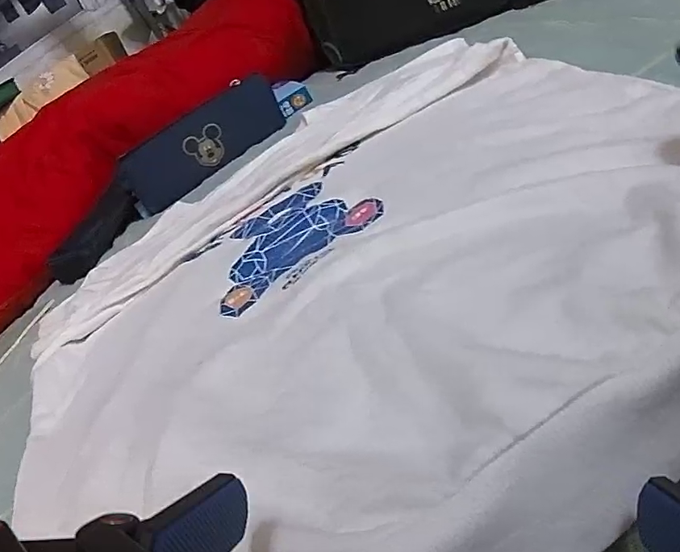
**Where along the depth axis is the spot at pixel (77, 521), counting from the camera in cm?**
I'd say 22.0 cm.

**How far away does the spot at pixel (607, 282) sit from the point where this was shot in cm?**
About 18.8 cm.

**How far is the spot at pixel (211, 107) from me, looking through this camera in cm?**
I'd say 67.7 cm.

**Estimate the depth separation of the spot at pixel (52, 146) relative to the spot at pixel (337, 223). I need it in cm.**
Something like 46.6 cm.

